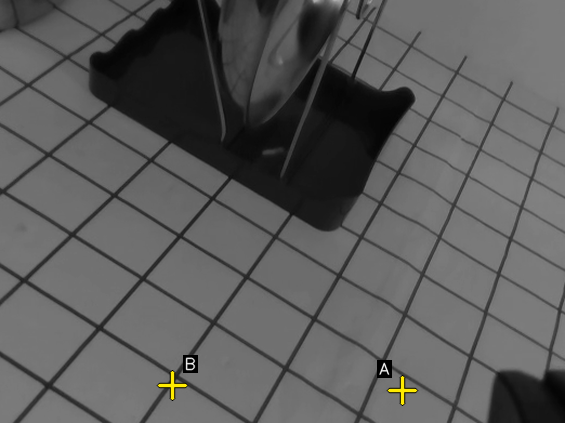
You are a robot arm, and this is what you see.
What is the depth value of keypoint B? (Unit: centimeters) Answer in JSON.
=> {"estimate_cm": 34.5}
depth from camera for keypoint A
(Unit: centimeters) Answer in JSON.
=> {"estimate_cm": 38.5}
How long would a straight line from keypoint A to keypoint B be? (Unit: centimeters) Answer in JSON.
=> {"estimate_cm": 13.5}
